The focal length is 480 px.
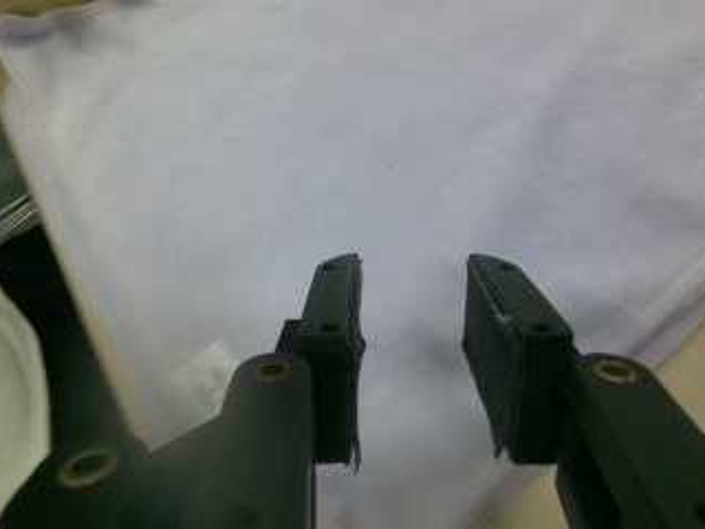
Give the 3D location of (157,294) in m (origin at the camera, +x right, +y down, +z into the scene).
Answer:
(-0.076, 0.012, 0.190)

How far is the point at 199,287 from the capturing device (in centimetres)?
18.6

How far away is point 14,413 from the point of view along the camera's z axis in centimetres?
23.8

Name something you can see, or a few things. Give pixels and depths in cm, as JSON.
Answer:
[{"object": "towel", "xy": [399, 133], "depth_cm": 20.1}]

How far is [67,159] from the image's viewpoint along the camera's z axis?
250 millimetres

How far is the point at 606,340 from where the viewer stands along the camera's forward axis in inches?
5.43

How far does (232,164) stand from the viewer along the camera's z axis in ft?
0.714

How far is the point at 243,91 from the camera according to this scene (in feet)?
0.798

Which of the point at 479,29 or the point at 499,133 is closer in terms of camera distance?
the point at 499,133

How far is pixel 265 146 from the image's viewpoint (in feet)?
0.716

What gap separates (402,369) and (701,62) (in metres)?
0.167

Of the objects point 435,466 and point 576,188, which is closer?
point 435,466

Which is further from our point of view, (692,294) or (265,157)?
(265,157)

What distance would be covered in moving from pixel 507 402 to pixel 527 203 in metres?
0.109

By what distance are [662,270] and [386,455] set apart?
0.332 ft

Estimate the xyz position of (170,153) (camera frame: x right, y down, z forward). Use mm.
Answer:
(-87, -53, 233)

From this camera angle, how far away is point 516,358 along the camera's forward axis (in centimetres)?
7.2

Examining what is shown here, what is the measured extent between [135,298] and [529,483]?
0.508 feet
